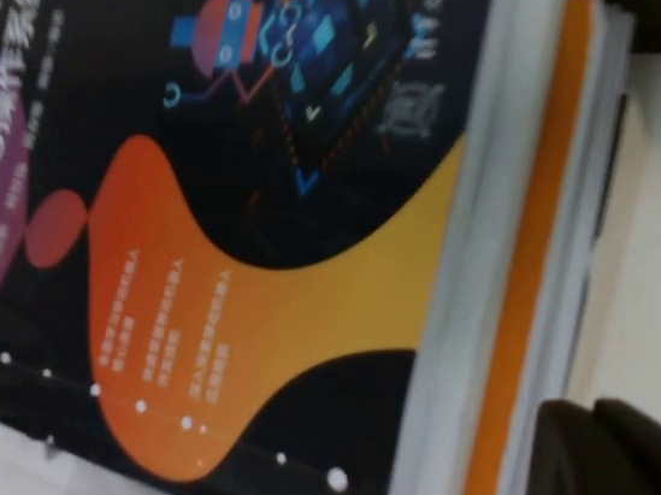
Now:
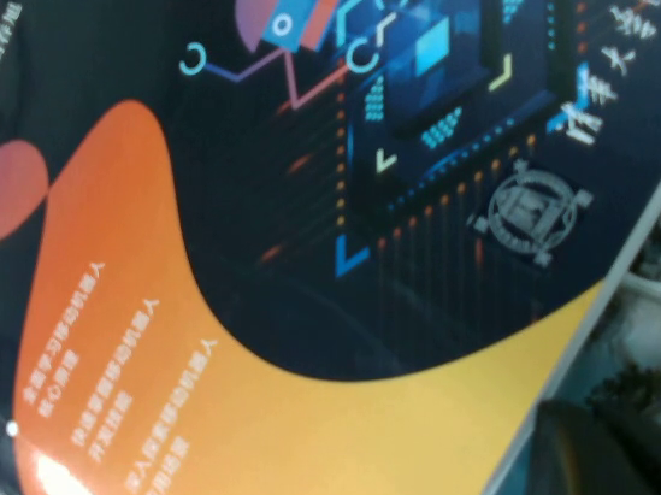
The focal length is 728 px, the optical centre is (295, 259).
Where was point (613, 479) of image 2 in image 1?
on the gripper
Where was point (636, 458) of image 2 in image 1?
on the gripper
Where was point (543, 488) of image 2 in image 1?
on the gripper
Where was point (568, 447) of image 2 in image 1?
on the gripper
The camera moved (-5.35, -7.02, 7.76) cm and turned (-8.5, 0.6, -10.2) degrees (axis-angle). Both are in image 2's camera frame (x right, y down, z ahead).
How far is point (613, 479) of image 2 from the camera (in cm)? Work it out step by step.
Same point in image 1: it moves with the camera, so can't triangulate
Depth by eye: about 8.9 cm
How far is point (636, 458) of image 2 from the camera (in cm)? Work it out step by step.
Same point in image 1: it moves with the camera, so can't triangulate
Depth by eye: about 9.6 cm
